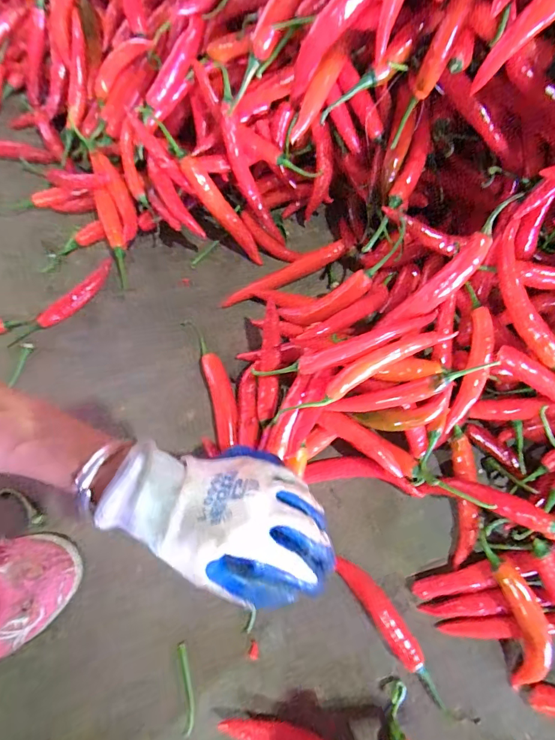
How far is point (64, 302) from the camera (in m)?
0.460
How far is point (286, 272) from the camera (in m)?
0.449
